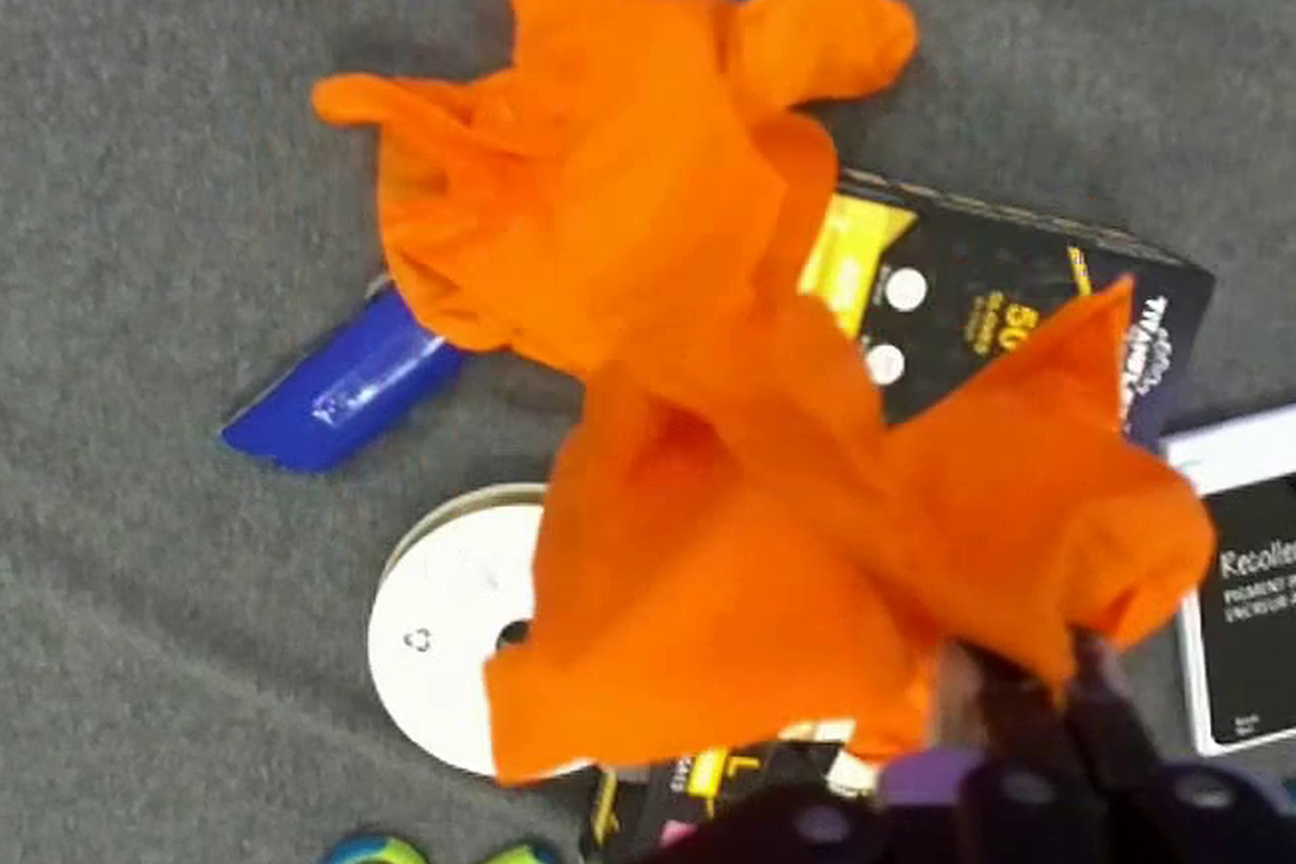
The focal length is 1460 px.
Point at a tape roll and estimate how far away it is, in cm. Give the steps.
Pixel: (454, 582)
Edges: (419, 746), (479, 491)
Apparent size = sqrt((479 - 419)^2 + (746 - 491)^2) = 262 px
True size ≈ 8.9 cm
Depth = focal length * true size / apparent size = 1460 * 8.9 / 262 = 49.6 cm
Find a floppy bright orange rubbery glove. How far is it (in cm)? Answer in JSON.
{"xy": [782, 543], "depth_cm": 16.3}
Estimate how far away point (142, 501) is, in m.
0.466
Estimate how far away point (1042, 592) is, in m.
0.153
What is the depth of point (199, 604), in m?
0.481
